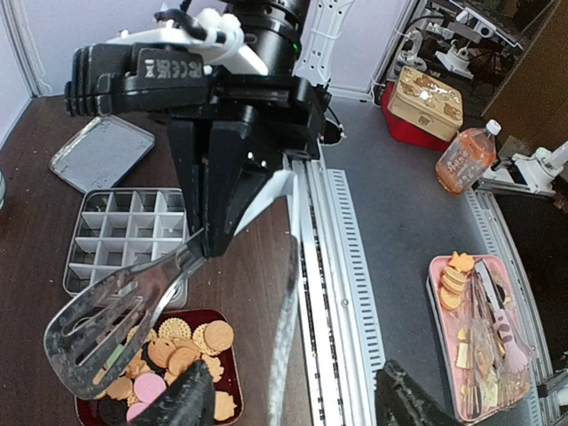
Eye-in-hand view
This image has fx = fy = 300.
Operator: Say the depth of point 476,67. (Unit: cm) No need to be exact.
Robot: 297
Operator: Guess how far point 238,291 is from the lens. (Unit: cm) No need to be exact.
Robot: 44
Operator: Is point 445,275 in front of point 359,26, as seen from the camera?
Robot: Yes
